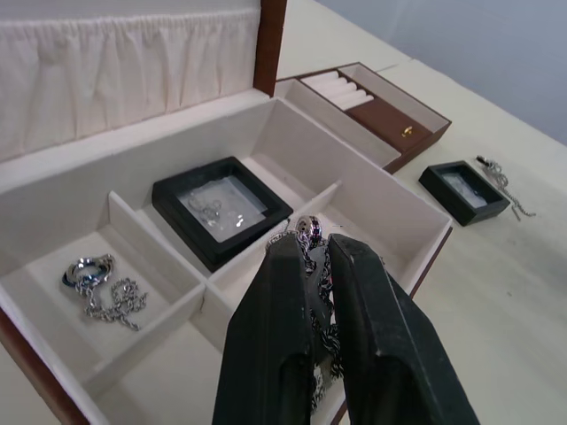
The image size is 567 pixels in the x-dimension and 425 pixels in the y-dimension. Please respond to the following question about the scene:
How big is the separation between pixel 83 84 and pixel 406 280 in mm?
208

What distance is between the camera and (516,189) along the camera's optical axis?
422 mm

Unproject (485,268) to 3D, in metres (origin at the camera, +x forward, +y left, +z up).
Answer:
(0.301, -0.172, -0.051)

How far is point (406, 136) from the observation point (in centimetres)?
36.3

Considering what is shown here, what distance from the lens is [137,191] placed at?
212 millimetres

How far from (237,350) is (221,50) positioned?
0.230 metres

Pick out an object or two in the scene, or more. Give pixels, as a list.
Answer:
- chain (94, 289)

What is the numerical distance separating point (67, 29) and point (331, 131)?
0.257 metres

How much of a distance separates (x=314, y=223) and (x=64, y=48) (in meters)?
0.146

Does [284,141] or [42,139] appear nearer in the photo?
[42,139]

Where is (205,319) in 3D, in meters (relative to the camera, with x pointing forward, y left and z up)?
(0.183, 0.042, -0.057)

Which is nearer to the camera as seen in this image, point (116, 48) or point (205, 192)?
point (116, 48)

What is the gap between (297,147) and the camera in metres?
0.280

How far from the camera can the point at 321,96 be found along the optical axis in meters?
0.374

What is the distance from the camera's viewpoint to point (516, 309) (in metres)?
0.276

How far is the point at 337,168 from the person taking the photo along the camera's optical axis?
26.6cm

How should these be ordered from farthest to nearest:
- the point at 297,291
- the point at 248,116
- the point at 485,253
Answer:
the point at 485,253, the point at 248,116, the point at 297,291

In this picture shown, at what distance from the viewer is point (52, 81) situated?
0.551 ft
